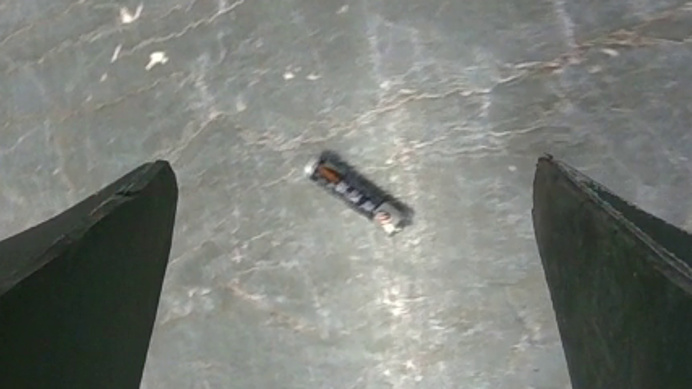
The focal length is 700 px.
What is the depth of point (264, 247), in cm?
28.5
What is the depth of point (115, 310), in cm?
11.3
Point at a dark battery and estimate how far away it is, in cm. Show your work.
Pixel: (329, 172)
Opposite edges: (314, 160), (406, 224)
Apparent size = √((406 − 314)² + (224 − 160)²) = 112 px
Real size ≈ 4.2 cm
Distance from the camera = focal length × real size / apparent size = 700 × 4.2 / 112 = 26.2 cm
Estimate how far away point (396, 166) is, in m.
0.26
